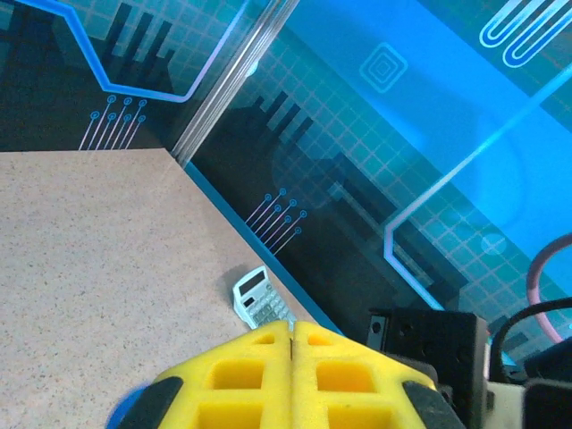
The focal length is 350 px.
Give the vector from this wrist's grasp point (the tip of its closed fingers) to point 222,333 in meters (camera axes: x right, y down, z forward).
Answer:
(-0.108, 0.169, 0.497)

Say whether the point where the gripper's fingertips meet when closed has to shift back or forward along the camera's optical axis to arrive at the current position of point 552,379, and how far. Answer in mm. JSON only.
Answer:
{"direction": "forward", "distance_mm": 74}

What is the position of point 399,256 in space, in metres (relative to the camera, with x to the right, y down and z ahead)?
(0.244, 0.090, 0.743)

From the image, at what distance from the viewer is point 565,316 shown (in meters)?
0.598

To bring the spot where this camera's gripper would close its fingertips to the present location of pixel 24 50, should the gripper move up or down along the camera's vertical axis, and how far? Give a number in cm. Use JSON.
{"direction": "up", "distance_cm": 25.8}

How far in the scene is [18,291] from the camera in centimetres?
43.0

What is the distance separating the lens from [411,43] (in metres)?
0.657

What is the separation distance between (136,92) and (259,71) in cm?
28.1

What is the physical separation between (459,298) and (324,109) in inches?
19.14

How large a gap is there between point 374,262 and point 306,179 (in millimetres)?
241

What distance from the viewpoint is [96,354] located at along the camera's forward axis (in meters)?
0.439

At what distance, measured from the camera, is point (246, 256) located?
0.782 meters

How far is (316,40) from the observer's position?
73.3 cm

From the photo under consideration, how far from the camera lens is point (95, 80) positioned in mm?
583

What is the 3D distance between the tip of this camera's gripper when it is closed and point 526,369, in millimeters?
157

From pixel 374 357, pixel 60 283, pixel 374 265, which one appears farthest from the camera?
pixel 374 265

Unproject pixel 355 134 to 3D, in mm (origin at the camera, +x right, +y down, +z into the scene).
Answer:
(147, -168, 736)

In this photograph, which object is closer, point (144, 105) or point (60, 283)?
point (60, 283)

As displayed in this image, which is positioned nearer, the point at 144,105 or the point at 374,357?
the point at 374,357

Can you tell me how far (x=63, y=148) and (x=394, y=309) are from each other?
0.686 m

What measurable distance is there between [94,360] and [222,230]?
406 millimetres

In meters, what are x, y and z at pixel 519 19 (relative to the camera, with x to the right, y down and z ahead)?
(0.394, -0.328, 0.581)

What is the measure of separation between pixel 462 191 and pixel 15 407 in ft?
2.412

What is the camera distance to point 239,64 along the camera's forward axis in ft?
2.592

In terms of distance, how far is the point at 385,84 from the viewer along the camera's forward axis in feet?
2.267

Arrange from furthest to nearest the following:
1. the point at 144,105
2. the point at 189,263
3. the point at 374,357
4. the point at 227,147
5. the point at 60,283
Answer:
the point at 227,147, the point at 144,105, the point at 189,263, the point at 60,283, the point at 374,357
